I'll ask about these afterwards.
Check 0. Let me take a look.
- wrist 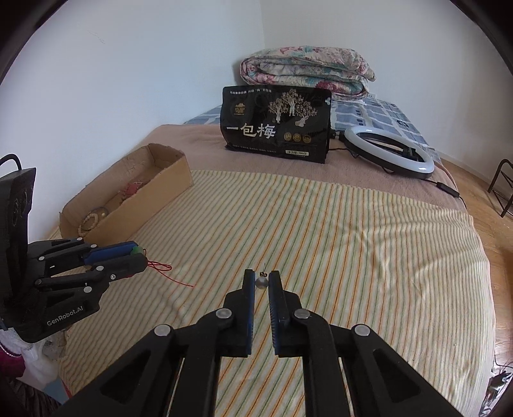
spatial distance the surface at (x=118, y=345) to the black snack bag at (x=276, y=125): 17 inches
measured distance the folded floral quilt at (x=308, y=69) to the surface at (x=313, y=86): 4 inches
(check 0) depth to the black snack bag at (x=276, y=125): 14 inches
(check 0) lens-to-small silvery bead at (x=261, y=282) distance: 5 inches
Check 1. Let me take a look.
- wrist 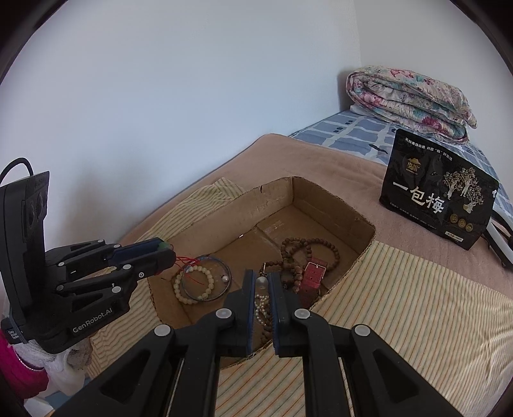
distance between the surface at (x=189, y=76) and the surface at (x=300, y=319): 19 inches
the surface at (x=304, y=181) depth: 12 inches
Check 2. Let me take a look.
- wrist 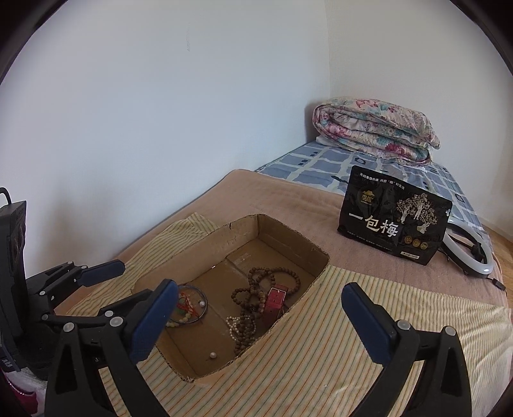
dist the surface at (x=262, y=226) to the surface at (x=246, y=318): 7 inches
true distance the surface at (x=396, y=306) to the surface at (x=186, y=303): 13 inches
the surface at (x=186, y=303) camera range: 11 inches
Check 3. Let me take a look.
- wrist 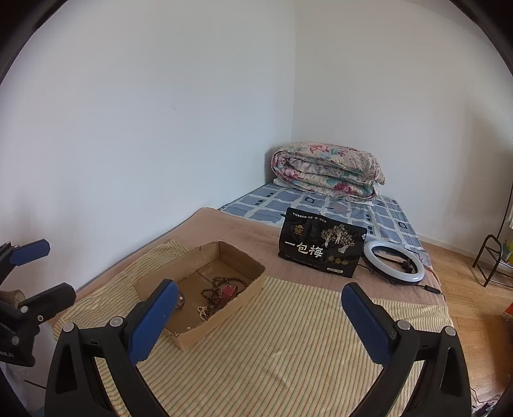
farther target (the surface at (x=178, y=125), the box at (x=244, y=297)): the surface at (x=178, y=125)
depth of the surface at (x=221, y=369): 11 inches
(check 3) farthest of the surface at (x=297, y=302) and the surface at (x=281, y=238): the surface at (x=281, y=238)
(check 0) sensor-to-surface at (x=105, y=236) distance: 9 inches
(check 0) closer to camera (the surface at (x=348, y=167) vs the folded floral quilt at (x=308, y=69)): the surface at (x=348, y=167)
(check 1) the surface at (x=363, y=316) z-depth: 8 inches
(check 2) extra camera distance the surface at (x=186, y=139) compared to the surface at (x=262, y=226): 4 inches
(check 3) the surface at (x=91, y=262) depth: 16 inches
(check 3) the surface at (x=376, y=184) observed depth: 41 inches
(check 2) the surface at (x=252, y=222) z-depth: 14 inches
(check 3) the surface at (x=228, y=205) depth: 38 inches
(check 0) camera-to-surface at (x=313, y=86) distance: 33 inches
